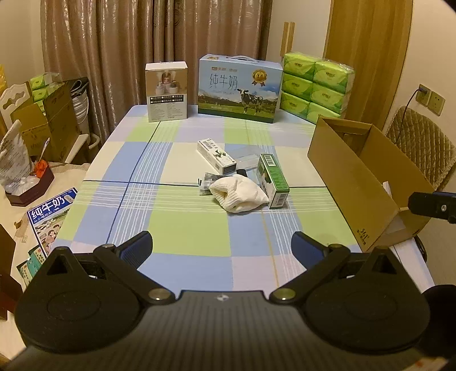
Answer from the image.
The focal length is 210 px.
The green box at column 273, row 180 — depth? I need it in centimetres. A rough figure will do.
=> 41 centimetres
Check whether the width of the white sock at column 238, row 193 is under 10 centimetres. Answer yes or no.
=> Yes
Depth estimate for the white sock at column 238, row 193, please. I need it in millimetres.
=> 391 millimetres
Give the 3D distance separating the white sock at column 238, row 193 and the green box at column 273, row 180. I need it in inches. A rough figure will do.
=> 3 inches
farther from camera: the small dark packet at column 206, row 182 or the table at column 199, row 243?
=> The small dark packet
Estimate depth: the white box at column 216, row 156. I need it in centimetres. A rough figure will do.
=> 50 centimetres
